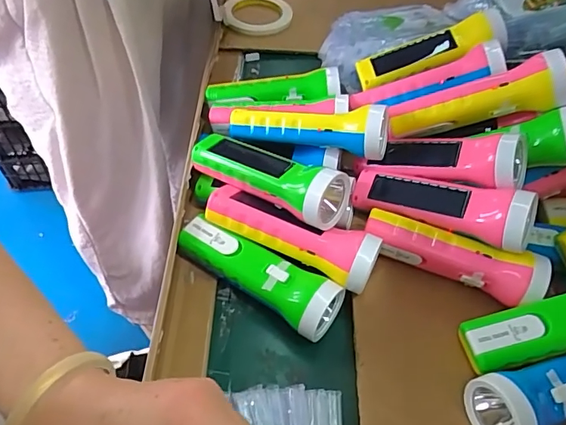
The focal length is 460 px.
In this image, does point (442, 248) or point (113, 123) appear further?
point (113, 123)

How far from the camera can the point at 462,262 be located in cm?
41.1

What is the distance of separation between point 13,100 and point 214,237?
0.406m

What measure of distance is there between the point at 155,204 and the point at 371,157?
0.469m

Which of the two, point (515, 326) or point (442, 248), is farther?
point (442, 248)

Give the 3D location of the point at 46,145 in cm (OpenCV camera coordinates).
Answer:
(-34.6, -9.8, 67.8)

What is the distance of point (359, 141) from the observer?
17.53 inches

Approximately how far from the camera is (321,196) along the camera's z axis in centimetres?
39.5

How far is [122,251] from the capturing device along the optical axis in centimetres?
90.3

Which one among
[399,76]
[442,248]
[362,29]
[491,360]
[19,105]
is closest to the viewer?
[491,360]

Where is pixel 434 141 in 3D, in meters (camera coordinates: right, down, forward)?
(0.148, -0.069, 0.454)

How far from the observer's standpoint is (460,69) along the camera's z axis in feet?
1.533

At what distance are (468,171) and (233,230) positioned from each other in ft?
0.727

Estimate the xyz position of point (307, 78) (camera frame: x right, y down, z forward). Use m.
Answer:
(0.029, -0.160, 0.552)

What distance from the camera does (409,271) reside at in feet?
1.411

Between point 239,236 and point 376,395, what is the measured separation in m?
0.180

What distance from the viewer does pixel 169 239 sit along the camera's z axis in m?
0.870

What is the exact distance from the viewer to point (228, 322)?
16.94 inches

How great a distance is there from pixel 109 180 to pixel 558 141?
2.163 ft

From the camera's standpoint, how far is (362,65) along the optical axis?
21.56 inches

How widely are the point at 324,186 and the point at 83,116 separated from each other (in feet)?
1.535

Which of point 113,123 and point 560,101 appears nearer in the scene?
point 560,101

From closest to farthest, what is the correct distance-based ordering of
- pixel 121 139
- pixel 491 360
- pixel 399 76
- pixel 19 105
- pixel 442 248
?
pixel 491 360 → pixel 442 248 → pixel 399 76 → pixel 19 105 → pixel 121 139
